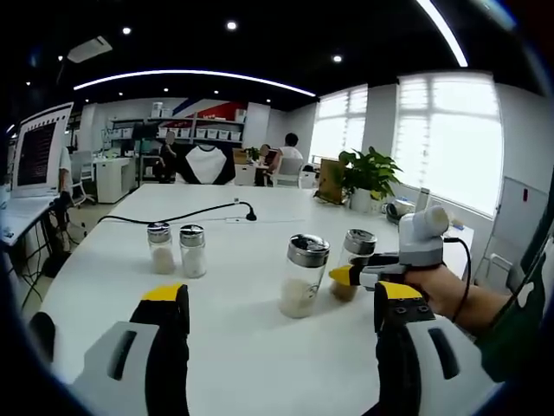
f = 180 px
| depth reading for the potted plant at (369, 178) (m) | 0.87 |
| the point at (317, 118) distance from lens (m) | 4.08 |
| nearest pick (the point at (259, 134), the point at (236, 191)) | point at (236, 191) |
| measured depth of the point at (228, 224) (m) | 0.54 |
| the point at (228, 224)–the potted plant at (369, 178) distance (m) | 0.73 |
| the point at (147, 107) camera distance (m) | 3.54 |
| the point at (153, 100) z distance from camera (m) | 3.58 |
